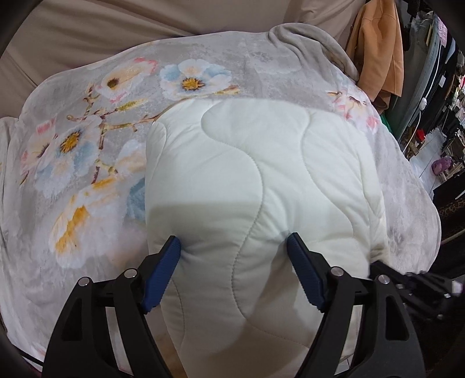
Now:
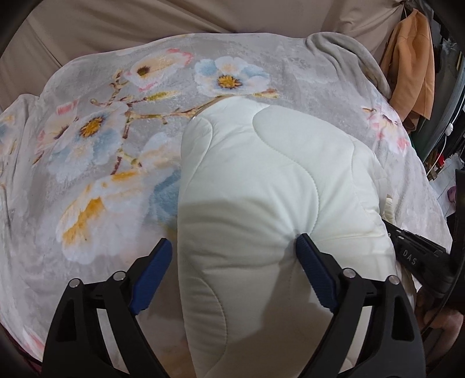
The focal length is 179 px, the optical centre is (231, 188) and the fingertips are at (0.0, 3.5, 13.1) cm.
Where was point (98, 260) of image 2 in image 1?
[89, 263]
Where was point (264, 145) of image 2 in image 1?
[209, 139]
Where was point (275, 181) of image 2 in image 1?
[217, 174]
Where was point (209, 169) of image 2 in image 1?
[162, 170]
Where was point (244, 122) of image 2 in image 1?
[194, 121]
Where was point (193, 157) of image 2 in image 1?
[152, 160]
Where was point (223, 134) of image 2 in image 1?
[174, 135]
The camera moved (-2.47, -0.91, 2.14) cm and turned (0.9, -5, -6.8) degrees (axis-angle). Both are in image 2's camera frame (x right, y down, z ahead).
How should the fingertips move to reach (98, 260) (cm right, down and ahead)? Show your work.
In image 1: (89, 263)
Lens distortion: too large to triangulate
Depth by eye ≈ 17.2 cm
Right of the camera ≈ -17.4 cm
Down from the camera ≈ 9.4 cm
From the fingertips = (right, down, depth) - fingertips = (-17.4, 9.4, 17.2) - (0.0, 3.5, 13.1) = (-17.4, 5.9, 4.1) cm
Would closing now pinch that exact spot? no
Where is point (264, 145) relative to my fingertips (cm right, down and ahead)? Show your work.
In image 1: (209, 139)
Lens distortion: small
Without the rotation = (209, 139) rotated by (-0.9, 5, 6.8) degrees = (230, 141)
Parallax in x = 230 - 264 = -34 px
Pixels from centre = 230 - 231 = -1 px
Depth = (focal length · move right - pixels from centre · move ahead) / parallax = (179 · (-2.47) - (-1) · 2.14) / (-34) = (-442.13 - (-2.14)) / (-34) = -439.99 / (-34) = 12.9 cm
Right of the camera = (x - centre x) · depth / focal length = (264 - 231) · 12.9 / 179 = 2.4 cm
Down from the camera = (y - centre y) · depth / focal length = (145 - 188) · 12.9 / 179 = -3.1 cm
From the fingertips = (right, down, depth) - fingertips = (2.4, -3.1, 12.9) - (0.0, 3.5, 13.1) = (2.4, -6.6, -0.2) cm
Would closing now pinch that exact spot? no
